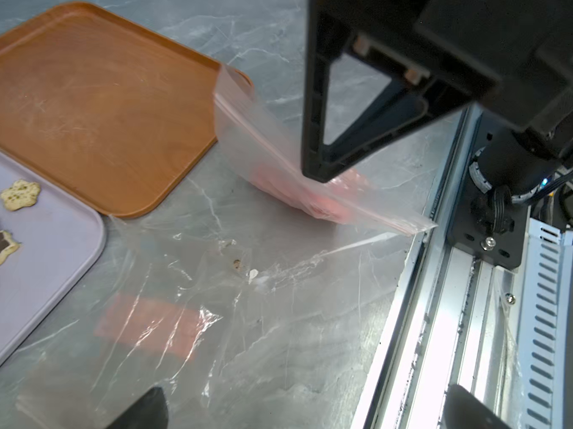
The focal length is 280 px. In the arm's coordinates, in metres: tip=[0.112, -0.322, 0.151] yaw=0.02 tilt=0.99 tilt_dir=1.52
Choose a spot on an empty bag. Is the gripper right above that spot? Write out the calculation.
Empty bag: pixel (182, 315)
Spot straight below the gripper: (289, 407)
Error right in the picture ~ -0.090 m
Error up in the picture ~ 0.063 m
Picture right, in the arm's axes = (cos(yaw), sin(yaw)) = (cos(0.02), sin(0.02)) = (1.000, 0.020)
Picture up, in the arm's axes = (-sin(yaw), cos(yaw)) = (-0.020, 1.000)
Move = error right * picture right + error up * picture up = -0.090 * (1.000, 0.020) + 0.063 * (-0.020, 1.000) = (-0.091, 0.061) m
Goal = tip + move = (0.112, -0.322) + (-0.091, 0.061) = (0.021, -0.261) m
Distance to move = sqrt((-0.091)**2 + 0.061**2) = 0.110 m
Lined up (within 0.02 m)? 0.110 >= 0.02, so no
